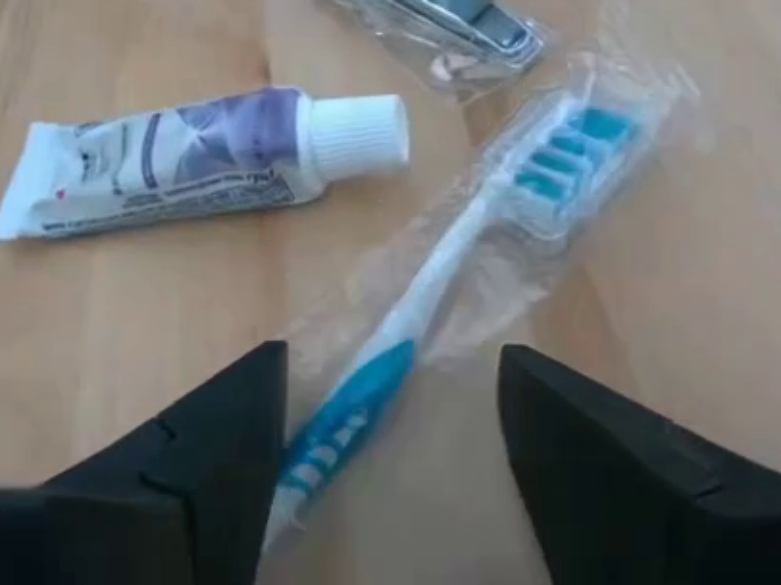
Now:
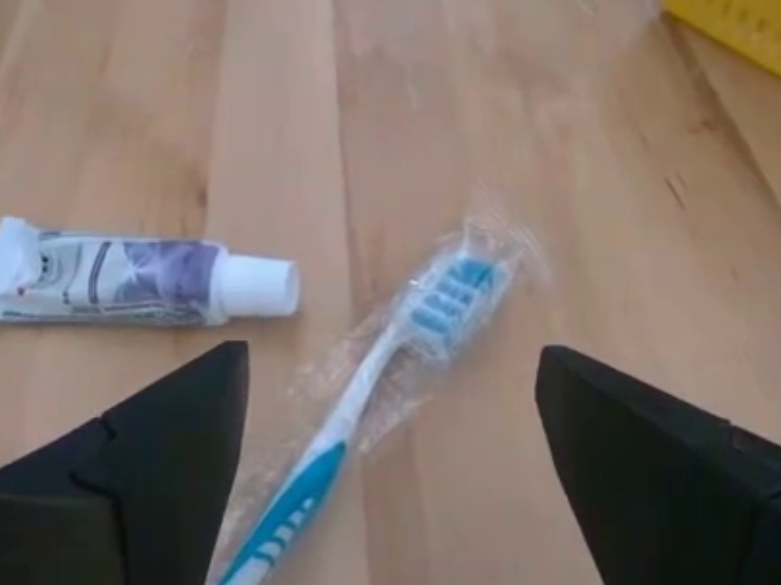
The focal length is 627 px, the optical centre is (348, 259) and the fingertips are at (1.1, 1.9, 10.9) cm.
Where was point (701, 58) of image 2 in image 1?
out of view
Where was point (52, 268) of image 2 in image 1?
[95, 163]
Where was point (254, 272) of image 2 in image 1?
[350, 115]
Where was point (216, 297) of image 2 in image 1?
[306, 152]
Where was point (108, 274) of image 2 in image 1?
[164, 148]
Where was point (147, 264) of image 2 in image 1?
[211, 124]
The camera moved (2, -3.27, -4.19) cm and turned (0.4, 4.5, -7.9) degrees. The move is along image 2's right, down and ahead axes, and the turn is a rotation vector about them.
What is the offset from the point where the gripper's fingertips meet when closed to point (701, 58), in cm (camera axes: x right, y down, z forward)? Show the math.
Same point in image 1: out of view, so can't triangulate
Estimated depth: about 23.7 cm
Right of the camera: about 13.5 cm
Down from the camera: about -7.7 cm
From the fingertips = (right, down, depth) - fingertips = (13.5, -7.7, 23.7) - (1.1, 1.9, 10.9) = (12.4, -9.6, 12.8) cm
Between the fingers? no
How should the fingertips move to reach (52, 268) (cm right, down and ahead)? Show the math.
Same point in image 1: (95, 163)
Lens distortion: small
Without the rotation = (95, 163) rotated by (-0.4, -4.5, 7.9) degrees = (52, 126)
Shift in y = 126 - 268 = -142 px
Pixels from centre = 126 - 259 = -133 px
Depth = (focal length * move down - pixels from centre * move ahead) / shift = (627 * (-3.27) - (-133) * (-4.19)) / (-142) = (-2050.29 - 557.27) / (-142) = -2607.56 / (-142) = 18.4 cm
Right of the camera = (x - centre x) * depth / focal length = (52 - 348) * 18.4 / 627 = -8.7 cm
Down from the camera = (y - centre y) * depth / focal length = (268 - 259) * 18.4 / 627 = 0.3 cm
From the fingertips = (right, down, depth) - fingertips = (-8.7, 0.3, 18.4) - (1.1, 1.9, 10.9) = (-9.8, -1.6, 7.5) cm
Between the fingers? no
